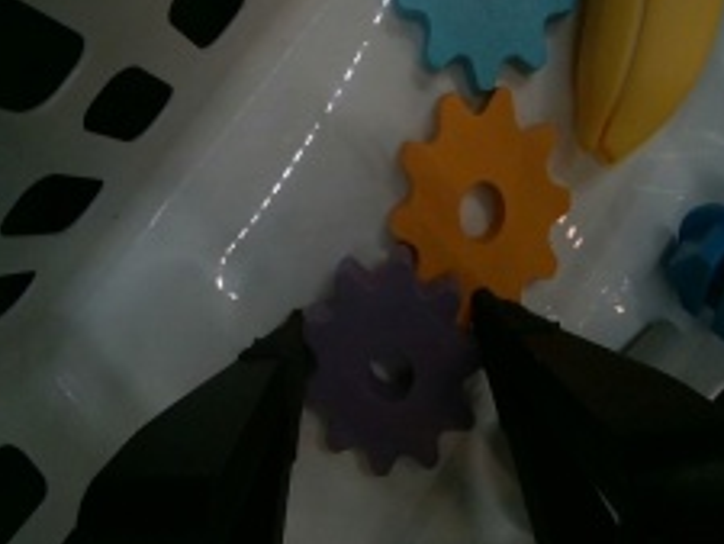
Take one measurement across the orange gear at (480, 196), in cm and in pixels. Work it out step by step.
Physical size ≈ 4.5 cm
Opposite edges: (407, 242), (549, 154)
Apparent size = √((549 - 407)² + (242 - 154)²) = 167 px
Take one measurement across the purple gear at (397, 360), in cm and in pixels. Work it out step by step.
Physical size ≈ 4.2 cm
Opposite edges: (321, 364), (475, 356)
Apparent size = √((475 - 321)² + (364 - 356)²) = 154 px
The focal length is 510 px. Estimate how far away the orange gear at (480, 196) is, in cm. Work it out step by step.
Distance = focal length × physical size / apparent size = 510 × 4.5 / 167 = 13.7 cm
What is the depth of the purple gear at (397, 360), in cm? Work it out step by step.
Distance = focal length × physical size / apparent size = 510 × 4.2 / 154 = 13.9 cm
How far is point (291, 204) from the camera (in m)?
0.152
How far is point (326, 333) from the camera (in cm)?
13.7
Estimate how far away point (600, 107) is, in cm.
13.7
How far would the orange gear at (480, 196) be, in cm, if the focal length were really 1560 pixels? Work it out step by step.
Distance = focal length × physical size / apparent size = 1560 × 4.5 / 167 = 42.0 cm
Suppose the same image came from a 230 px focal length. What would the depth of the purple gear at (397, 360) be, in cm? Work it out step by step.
Distance = focal length × physical size / apparent size = 230 × 4.2 / 154 = 6.3 cm
